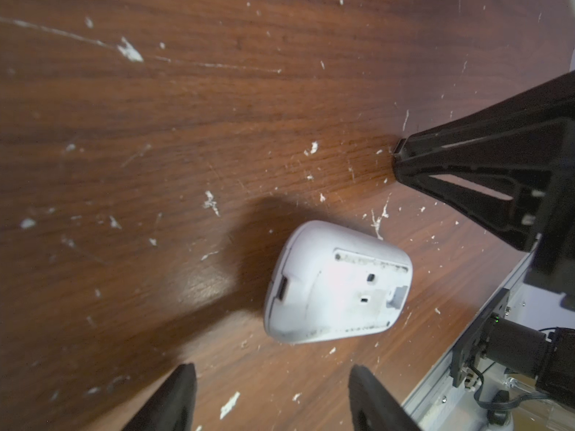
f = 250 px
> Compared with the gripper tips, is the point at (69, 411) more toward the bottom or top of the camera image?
bottom
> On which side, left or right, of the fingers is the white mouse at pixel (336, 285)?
right
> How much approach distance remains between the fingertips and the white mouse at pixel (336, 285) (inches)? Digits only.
1.1
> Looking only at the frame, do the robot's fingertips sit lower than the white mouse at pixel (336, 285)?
yes
